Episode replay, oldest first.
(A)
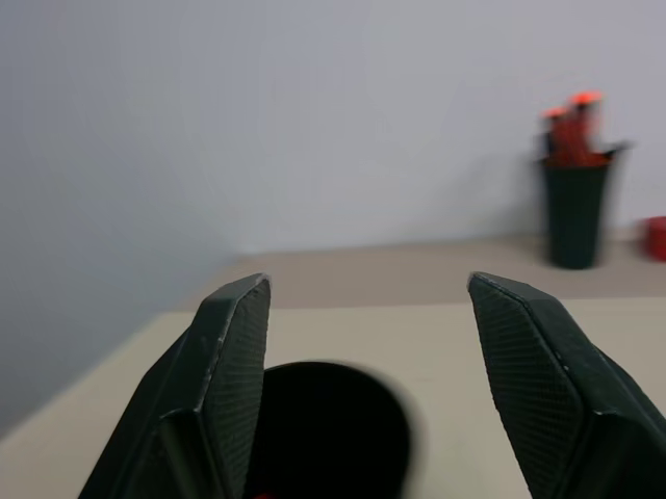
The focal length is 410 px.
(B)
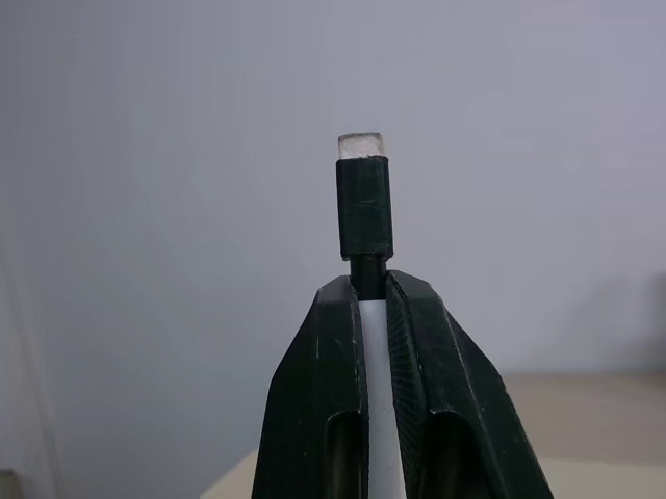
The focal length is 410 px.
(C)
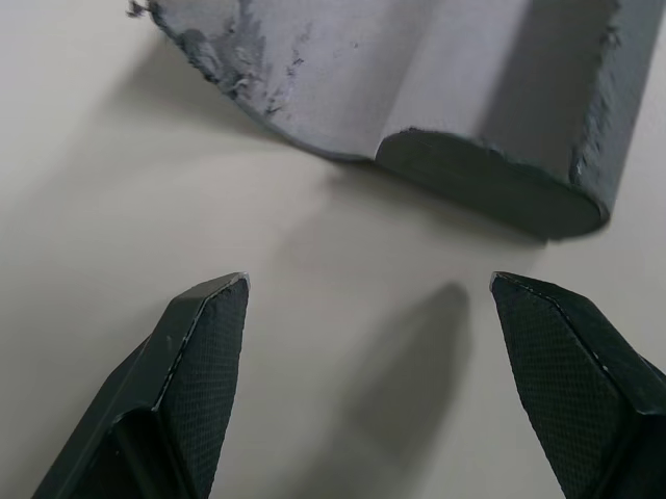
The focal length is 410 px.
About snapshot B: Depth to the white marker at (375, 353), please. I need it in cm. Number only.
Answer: 9.4
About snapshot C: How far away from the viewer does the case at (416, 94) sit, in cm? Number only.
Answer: 11.6
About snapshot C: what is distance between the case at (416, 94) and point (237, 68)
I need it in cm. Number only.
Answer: 5.0
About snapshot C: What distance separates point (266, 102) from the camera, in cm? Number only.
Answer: 11.8
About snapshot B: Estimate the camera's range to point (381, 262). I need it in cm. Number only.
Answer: 10.2
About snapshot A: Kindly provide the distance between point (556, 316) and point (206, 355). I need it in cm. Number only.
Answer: 5.9
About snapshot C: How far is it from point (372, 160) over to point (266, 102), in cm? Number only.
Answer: 3.5
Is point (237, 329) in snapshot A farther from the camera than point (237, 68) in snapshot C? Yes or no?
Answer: no
